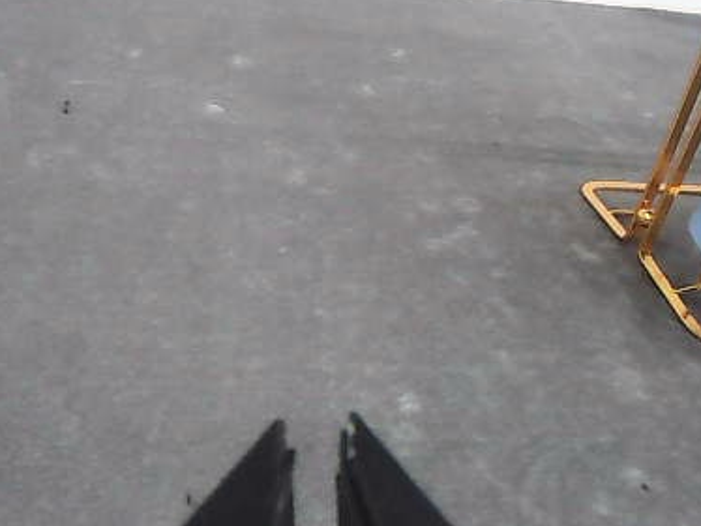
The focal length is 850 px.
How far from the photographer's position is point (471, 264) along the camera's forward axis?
1.233 feet

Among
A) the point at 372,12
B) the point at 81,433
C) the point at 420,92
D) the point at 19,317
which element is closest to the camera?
the point at 81,433

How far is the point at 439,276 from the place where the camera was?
14.37 inches

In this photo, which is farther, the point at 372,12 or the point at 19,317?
the point at 372,12

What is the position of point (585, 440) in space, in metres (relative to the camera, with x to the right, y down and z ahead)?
(0.080, 0.061, 0.297)

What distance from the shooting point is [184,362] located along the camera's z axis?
295mm

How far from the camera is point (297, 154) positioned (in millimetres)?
435

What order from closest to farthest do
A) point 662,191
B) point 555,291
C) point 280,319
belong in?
point 280,319 < point 555,291 < point 662,191

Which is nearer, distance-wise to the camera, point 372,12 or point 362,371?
point 362,371

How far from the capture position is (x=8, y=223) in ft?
1.134

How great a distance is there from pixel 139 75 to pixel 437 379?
27.7 centimetres

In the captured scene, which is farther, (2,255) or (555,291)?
(555,291)

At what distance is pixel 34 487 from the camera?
0.243 meters

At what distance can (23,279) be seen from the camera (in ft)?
1.044

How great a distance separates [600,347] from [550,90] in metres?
0.267

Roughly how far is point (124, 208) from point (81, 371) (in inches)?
4.13

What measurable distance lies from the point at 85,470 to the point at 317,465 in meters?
0.070

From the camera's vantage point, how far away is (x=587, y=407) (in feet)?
1.021

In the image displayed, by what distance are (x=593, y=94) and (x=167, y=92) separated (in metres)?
0.280

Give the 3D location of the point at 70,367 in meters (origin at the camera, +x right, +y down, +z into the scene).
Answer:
(-0.094, 0.035, 0.284)

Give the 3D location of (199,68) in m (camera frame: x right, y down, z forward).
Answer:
(-0.091, -0.118, 0.507)

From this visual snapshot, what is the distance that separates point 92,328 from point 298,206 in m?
0.125

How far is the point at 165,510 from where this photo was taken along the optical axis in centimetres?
24.4
